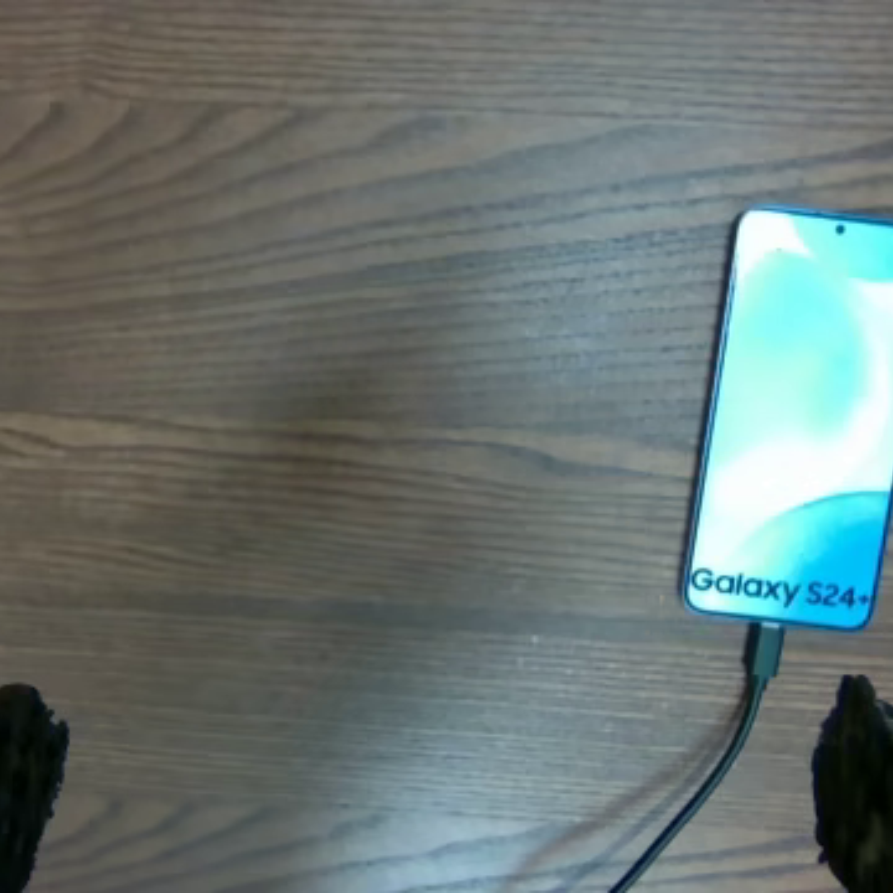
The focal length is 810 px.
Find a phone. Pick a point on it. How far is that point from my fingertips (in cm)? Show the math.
Where the fingertips would meet: at (440, 733), depth ≈ 9.5 cm
Phone: at (829, 271), depth ≈ 30.2 cm
Ahead = object depth − fingertip depth = 30.2 − 9.5 = 20.7 cm
Right of the fingertips ≈ 14.4 cm
Down from the fingertips ≈ -10.0 cm
Total distance = √(ahead² + right² + down²) = √(20.7² + 14.4² + (-10.0)²) = 27.1 cm
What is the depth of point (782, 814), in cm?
33.5
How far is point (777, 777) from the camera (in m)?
0.333
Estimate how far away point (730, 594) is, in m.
0.317
